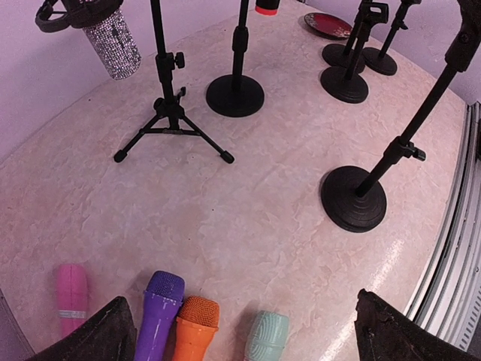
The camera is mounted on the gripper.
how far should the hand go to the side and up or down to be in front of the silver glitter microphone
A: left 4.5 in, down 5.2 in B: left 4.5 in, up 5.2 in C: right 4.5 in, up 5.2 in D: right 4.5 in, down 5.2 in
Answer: B
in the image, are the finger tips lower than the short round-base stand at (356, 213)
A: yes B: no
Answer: A
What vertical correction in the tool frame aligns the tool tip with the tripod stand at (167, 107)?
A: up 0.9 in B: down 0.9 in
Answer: A
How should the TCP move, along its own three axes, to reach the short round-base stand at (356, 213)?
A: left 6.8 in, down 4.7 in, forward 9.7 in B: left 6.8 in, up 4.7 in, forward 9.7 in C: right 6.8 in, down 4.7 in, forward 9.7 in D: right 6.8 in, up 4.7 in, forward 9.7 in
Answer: C
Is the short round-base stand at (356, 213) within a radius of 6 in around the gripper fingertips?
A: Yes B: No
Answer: B
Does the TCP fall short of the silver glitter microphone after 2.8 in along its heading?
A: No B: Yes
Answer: B
